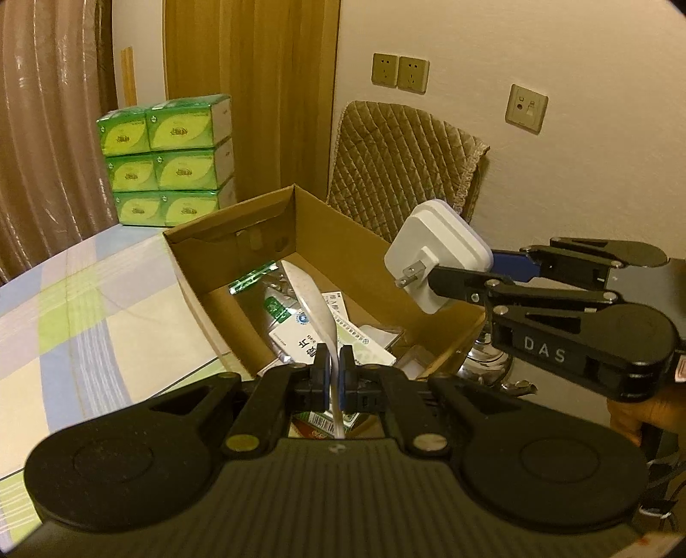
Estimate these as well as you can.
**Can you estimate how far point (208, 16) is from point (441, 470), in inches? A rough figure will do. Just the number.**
31

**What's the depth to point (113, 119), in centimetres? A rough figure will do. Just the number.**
43

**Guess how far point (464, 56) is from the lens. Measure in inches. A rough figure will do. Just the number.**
22

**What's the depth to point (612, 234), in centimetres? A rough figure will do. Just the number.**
49

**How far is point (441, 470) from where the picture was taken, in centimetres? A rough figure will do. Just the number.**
5

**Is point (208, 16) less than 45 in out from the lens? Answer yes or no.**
yes

